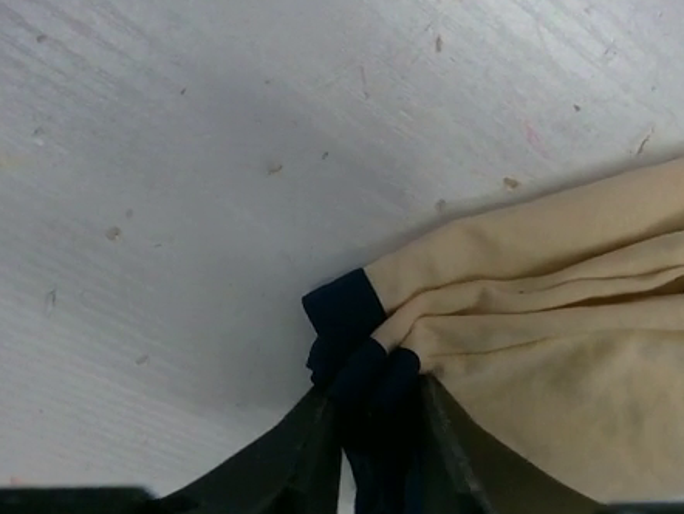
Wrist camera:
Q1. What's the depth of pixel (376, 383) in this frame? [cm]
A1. About 13.1 centimetres from the camera.

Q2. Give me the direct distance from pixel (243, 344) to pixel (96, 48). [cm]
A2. They're about 6.8 centimetres apart.

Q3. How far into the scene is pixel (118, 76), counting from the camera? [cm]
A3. 11.7 centimetres.

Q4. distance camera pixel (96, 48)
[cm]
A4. It's roughly 11.5 centimetres from the lens.

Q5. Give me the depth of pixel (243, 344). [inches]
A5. Pixel (243, 344) sits about 5.6 inches away.

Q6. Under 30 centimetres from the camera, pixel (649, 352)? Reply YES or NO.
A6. YES

